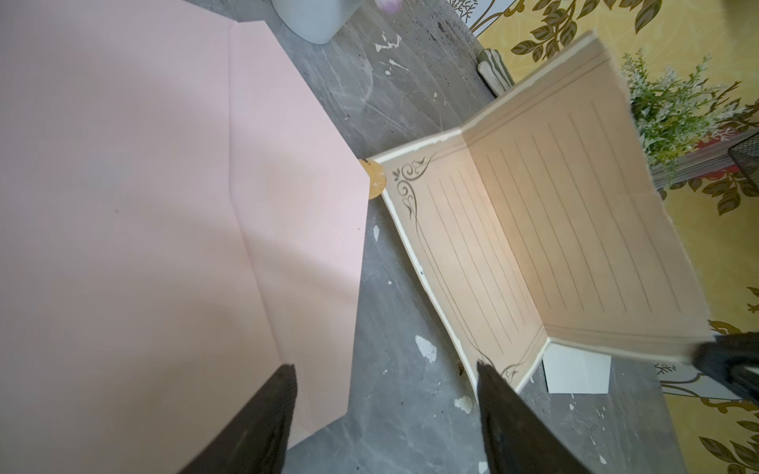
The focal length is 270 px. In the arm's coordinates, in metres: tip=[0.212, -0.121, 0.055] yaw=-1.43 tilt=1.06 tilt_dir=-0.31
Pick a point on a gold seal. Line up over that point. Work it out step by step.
Gold seal: at (374, 180)
Spot straight below the gripper: (320, 374)
Offset right in the image: about 0.012 m
Offset up in the image: about 0.096 m
Image right, in the arm's axes = (cos(yaw), sin(yaw)) = (cos(-1.43), sin(-1.43)) = (0.140, -0.990)
Image up, in the arm's axes = (-sin(yaw), cos(yaw)) = (0.990, 0.140)
Move = offset right * image right + offset up * image up = 0.012 * (0.140, -0.990) + 0.096 * (0.990, 0.140) = (0.097, 0.002) m
New position = tip + move = (0.212, -0.121) + (0.097, 0.002) = (0.309, -0.119) m
Length of the move = sqrt(0.097^2 + 0.002^2) = 0.097 m
Lined up before moving (within 0.02 m)? 0.097 >= 0.02, so no
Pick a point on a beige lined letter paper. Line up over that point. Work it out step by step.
Beige lined letter paper: at (534, 230)
Spot straight below the gripper: (320, 374)
Offset right in the image: about 0.172 m
Offset up in the image: about 0.104 m
Image right, in the arm's axes = (cos(yaw), sin(yaw)) = (cos(-1.43), sin(-1.43)) = (0.140, -0.990)
Image up, in the arm's axes = (-sin(yaw), cos(yaw)) = (0.990, 0.140)
Move = offset right * image right + offset up * image up = 0.172 * (0.140, -0.990) + 0.104 * (0.990, 0.140) = (0.127, -0.156) m
New position = tip + move = (0.212, -0.121) + (0.127, -0.156) = (0.339, -0.277) m
Length of the move = sqrt(0.127^2 + (-0.156)^2) = 0.201 m
Lined up before moving (within 0.02 m)? 0.201 >= 0.02, so no
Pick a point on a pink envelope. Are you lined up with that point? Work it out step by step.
Pink envelope: at (165, 184)
Spot straight below the gripper: (320, 374)
Offset right in the image: about -0.081 m
Offset up in the image: about 0.071 m
Image right, in the arm's axes = (cos(yaw), sin(yaw)) = (cos(-1.43), sin(-1.43)) = (0.140, -0.990)
Image up, in the arm's axes = (-sin(yaw), cos(yaw)) = (0.990, 0.140)
Move = offset right * image right + offset up * image up = -0.081 * (0.140, -0.990) + 0.071 * (0.990, 0.140) = (0.059, 0.090) m
New position = tip + move = (0.212, -0.121) + (0.059, 0.090) = (0.271, -0.031) m
Length of the move = sqrt(0.059^2 + 0.090^2) = 0.108 m
Lined up (within 0.02 m)? 0.108 >= 0.02, so no
